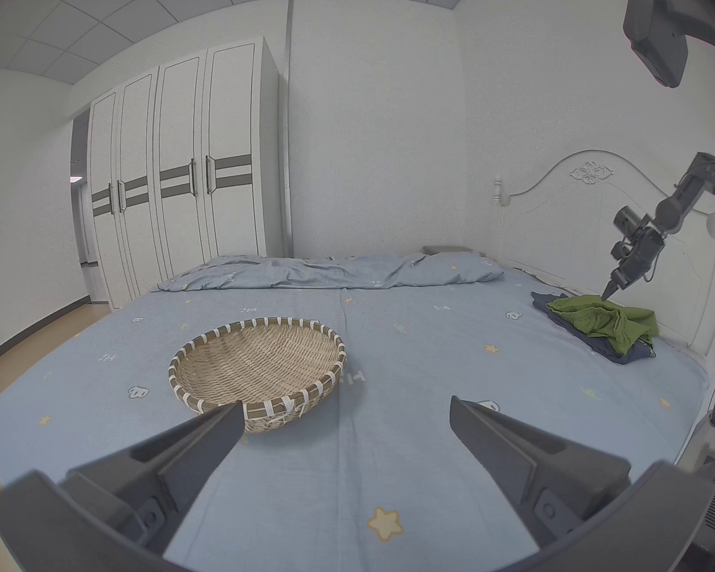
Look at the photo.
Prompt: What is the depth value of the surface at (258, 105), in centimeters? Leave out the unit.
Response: 106.7

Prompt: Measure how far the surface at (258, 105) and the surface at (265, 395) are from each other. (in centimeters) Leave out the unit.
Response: 151.9

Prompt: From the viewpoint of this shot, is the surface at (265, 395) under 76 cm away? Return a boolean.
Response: true

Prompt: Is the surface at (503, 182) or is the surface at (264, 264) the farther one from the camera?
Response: surface at (503, 182)

